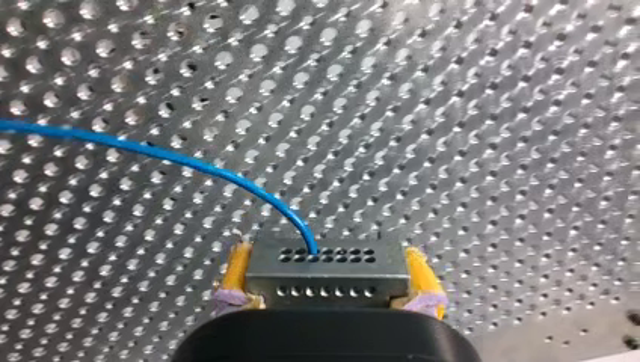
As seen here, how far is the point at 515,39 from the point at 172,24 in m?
0.192

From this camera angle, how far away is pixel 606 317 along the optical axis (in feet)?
1.237

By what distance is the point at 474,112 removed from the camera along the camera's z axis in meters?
0.281

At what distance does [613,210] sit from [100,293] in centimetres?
37.4

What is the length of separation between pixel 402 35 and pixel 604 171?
17.1 centimetres

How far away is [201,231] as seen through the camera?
0.310 metres

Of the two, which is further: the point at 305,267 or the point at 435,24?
the point at 435,24

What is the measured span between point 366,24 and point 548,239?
0.675 ft

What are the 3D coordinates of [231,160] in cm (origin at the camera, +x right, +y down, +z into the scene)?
(-5.7, -2.1, 28.6)

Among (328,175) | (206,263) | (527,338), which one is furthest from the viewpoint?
(527,338)

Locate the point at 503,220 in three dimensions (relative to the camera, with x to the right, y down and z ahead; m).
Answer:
(0.128, 0.019, 0.322)

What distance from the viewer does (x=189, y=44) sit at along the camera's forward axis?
251mm

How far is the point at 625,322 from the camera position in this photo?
15.03 inches

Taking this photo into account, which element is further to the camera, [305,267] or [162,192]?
[162,192]

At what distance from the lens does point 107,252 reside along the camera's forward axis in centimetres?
31.2

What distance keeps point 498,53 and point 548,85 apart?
0.130 ft

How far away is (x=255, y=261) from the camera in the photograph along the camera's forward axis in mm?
124

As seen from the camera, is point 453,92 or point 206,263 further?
point 206,263

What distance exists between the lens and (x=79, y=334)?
345 millimetres

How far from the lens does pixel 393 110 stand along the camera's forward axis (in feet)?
0.910

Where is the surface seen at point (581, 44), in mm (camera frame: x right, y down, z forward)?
(151, -87, 266)

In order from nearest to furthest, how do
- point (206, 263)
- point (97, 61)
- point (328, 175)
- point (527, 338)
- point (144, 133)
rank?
point (97, 61), point (144, 133), point (328, 175), point (206, 263), point (527, 338)
